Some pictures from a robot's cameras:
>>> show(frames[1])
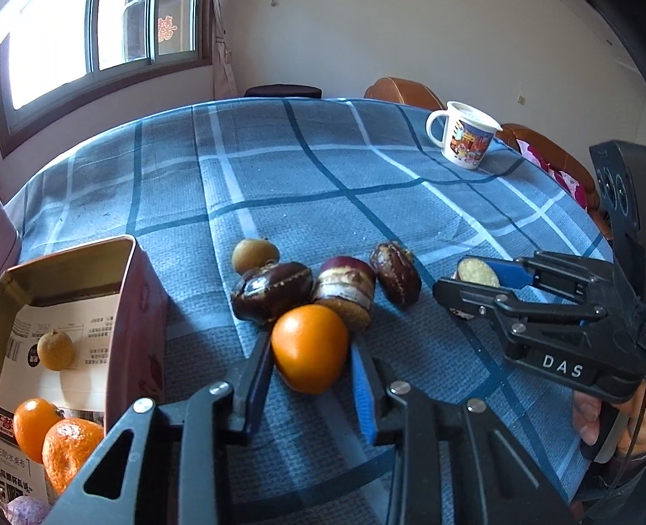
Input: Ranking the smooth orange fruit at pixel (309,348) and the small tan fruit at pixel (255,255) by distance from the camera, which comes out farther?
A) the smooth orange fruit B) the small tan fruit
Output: B
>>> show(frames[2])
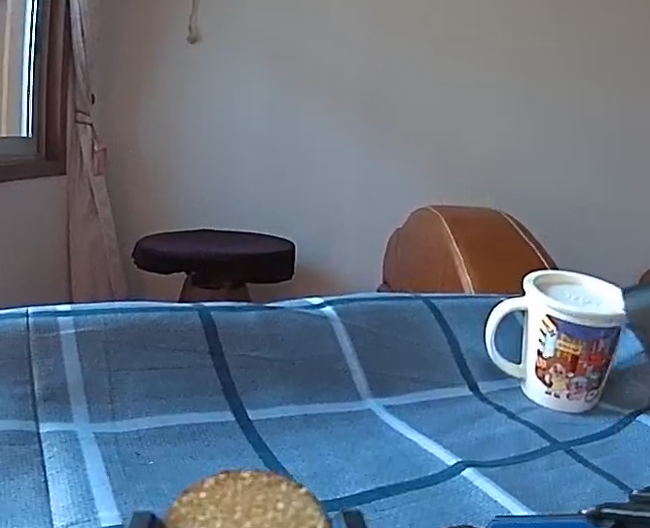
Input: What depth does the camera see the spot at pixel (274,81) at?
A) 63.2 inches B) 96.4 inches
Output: B
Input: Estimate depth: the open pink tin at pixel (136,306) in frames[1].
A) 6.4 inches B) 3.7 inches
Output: B
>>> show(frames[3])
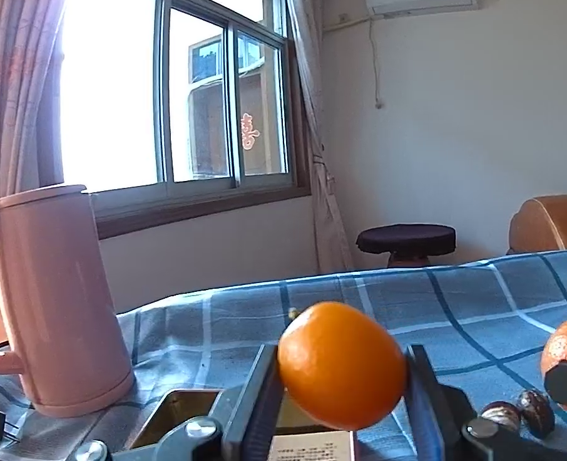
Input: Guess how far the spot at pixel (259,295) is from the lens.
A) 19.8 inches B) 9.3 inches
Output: A
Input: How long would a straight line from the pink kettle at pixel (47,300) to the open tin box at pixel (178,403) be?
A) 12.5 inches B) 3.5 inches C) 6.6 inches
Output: C
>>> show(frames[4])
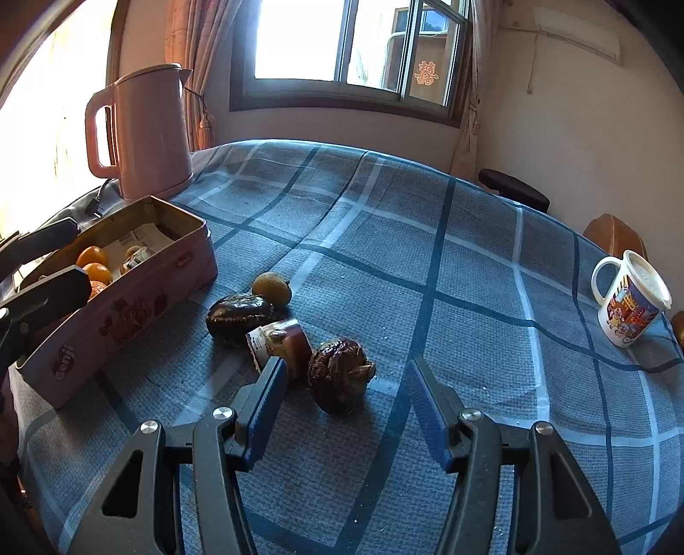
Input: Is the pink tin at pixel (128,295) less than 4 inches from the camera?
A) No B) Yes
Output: A
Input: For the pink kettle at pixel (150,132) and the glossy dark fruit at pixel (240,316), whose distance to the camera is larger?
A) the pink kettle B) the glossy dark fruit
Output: A
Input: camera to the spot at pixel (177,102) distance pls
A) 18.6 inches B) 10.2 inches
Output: B
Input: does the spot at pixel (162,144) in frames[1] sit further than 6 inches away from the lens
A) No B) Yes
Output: B
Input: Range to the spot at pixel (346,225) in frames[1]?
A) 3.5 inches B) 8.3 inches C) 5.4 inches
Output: B
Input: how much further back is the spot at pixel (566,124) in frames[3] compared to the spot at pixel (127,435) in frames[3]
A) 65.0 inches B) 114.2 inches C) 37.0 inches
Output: A
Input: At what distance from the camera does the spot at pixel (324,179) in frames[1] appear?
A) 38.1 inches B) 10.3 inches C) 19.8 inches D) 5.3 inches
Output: B
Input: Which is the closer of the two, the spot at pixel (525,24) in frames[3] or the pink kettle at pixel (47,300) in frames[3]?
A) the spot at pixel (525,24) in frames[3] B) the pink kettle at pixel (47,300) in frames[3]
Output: B
